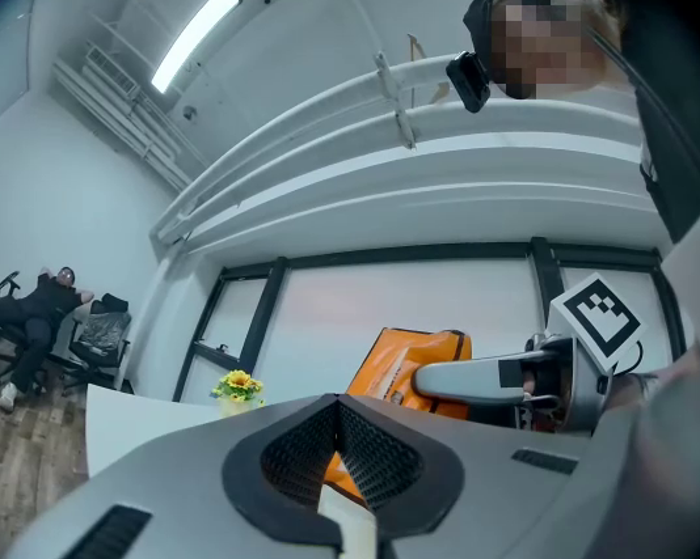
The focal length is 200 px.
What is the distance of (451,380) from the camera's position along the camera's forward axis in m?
0.12

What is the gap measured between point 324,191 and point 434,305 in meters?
0.92

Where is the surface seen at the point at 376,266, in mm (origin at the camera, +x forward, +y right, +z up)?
(1228, 167, 82)

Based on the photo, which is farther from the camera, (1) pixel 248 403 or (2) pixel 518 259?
(2) pixel 518 259

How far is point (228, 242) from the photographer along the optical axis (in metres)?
1.60

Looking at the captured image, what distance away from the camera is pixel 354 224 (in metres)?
1.11

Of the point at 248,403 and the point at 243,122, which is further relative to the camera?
the point at 243,122

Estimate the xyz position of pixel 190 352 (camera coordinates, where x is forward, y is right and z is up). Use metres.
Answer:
(1.517, -1.564, -0.706)

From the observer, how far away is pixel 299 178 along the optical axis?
1254 mm

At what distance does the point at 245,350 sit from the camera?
1220 mm

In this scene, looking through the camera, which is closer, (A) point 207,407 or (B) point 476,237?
(A) point 207,407

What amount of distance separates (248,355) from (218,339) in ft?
1.97

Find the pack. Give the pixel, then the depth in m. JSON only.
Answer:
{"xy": [424, 351], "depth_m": 0.155}

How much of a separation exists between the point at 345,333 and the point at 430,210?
78.2 cm

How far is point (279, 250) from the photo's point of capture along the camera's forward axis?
1486 millimetres

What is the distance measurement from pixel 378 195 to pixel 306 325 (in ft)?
2.93

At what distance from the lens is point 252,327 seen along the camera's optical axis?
4.248ft

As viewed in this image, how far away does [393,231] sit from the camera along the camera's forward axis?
1080 millimetres
